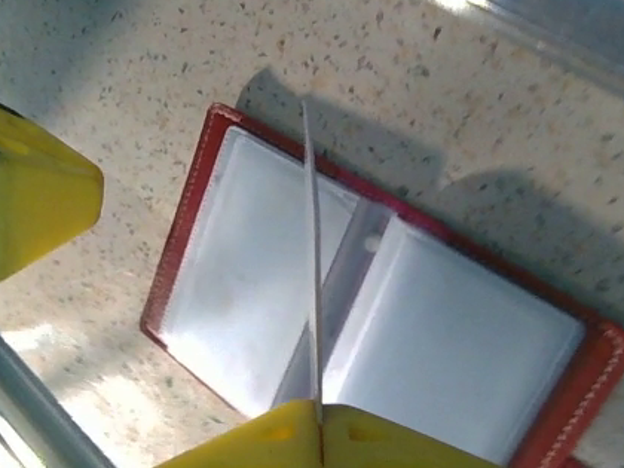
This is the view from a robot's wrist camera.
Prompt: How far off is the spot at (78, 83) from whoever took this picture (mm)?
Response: 264 millimetres.

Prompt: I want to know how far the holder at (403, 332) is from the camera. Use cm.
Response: 17.8 centimetres.

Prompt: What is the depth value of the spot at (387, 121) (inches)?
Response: 7.2 inches.

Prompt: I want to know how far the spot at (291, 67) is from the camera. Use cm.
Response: 20.0 centimetres.

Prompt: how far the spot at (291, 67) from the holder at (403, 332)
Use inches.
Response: 3.8 inches.

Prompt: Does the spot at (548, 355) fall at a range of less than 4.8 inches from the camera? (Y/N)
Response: N.

